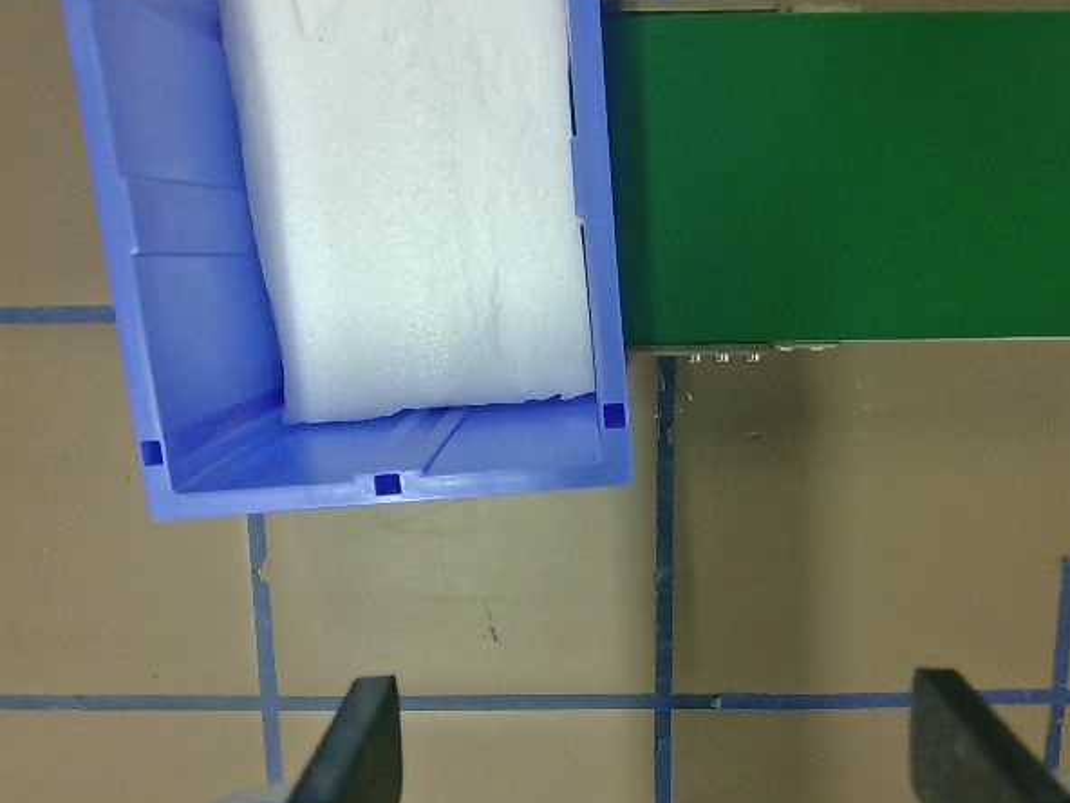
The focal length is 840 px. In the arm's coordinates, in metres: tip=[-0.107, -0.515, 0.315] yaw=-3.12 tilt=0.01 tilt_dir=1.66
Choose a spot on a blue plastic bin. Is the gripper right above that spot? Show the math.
Blue plastic bin: at (194, 324)
Spot straight below the gripper: (617, 478)
Gap right in the picture: about -0.183 m
Gap up in the picture: about 0.064 m
Picture right, in the arm's axes = (cos(yaw), sin(yaw)) = (cos(-3.12), sin(-3.12)) = (-1.000, -0.022)
Picture up, in the arm's axes = (-sin(yaw), cos(yaw)) = (0.022, -1.000)
Move = gap right * picture right + gap up * picture up = -0.183 * (-1.000, -0.022) + 0.064 * (0.022, -1.000) = (0.184, -0.060) m
Target = tip + move = (-0.107, -0.515) + (0.184, -0.060) = (0.077, -0.575) m
Distance to move = sqrt(0.184^2 + (-0.060)^2) = 0.194 m
Lined up (within 0.02 m)? 0.194 >= 0.02, so no
